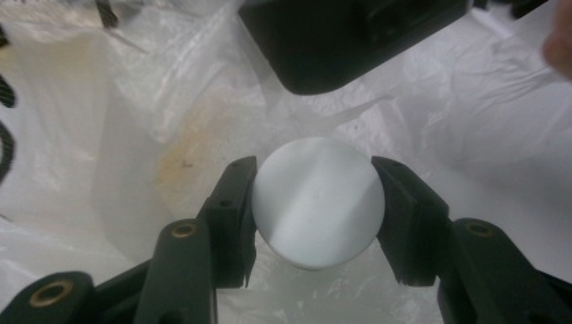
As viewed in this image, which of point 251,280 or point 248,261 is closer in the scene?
point 248,261

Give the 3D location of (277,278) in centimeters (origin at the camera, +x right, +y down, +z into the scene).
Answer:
(-0.5, 6.1, 15.4)

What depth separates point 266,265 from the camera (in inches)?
6.16

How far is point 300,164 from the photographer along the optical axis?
80mm

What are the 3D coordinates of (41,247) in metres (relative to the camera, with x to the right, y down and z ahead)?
(-0.130, 0.045, 0.154)

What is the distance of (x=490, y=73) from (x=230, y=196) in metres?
0.284

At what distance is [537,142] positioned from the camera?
216mm

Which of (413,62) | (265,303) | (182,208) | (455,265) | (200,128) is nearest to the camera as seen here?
(455,265)

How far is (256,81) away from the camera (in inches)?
8.90

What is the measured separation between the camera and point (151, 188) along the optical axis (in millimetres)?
176

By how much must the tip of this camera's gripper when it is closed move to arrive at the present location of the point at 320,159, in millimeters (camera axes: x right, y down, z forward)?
(0, -8, -33)

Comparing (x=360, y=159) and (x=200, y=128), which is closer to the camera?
(x=360, y=159)

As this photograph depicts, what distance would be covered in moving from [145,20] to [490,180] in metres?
0.283

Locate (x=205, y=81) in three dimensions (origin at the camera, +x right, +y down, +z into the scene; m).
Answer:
(-0.061, -0.061, 0.220)

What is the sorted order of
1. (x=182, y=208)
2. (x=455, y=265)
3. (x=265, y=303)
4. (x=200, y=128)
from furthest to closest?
(x=200, y=128) > (x=182, y=208) > (x=265, y=303) > (x=455, y=265)

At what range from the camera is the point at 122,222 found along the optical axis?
0.164 meters

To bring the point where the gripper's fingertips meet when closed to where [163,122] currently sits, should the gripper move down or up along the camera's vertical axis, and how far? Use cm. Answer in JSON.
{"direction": "up", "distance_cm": 3.5}

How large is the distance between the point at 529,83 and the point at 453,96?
7.5 cm

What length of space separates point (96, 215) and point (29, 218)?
0.121ft

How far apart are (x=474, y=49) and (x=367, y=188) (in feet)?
0.918

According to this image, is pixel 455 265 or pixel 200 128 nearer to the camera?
pixel 455 265

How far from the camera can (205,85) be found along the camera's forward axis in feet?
0.716

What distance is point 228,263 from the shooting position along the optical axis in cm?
6.9

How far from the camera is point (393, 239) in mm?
75

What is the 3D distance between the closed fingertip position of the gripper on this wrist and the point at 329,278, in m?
0.071

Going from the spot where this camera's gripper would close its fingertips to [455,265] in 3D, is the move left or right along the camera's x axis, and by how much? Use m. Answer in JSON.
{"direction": "right", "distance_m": 0.026}

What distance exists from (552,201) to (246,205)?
0.216m
